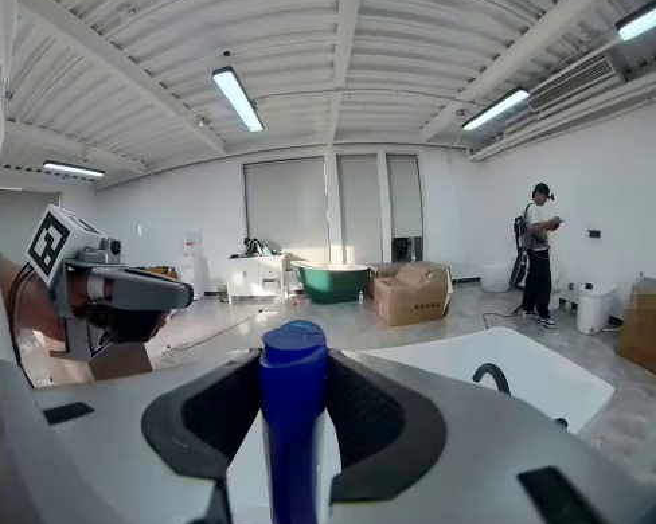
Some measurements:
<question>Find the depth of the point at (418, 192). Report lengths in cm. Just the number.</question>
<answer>382.5</answer>
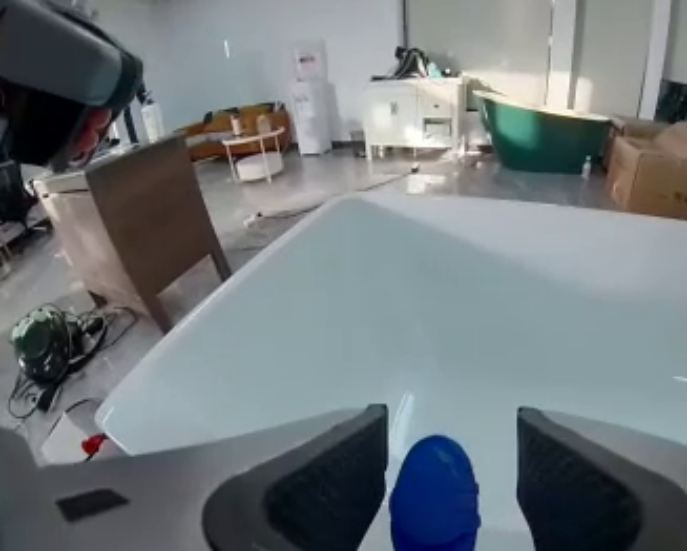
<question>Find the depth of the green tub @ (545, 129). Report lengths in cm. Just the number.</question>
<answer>211.9</answer>
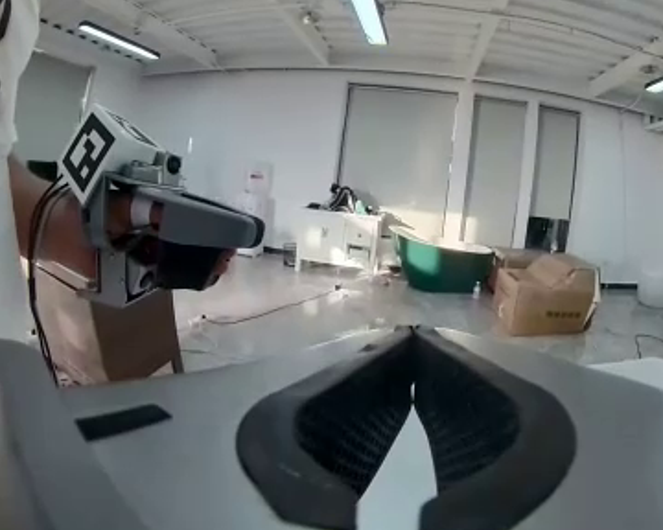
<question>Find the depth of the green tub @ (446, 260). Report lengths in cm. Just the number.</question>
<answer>294.8</answer>
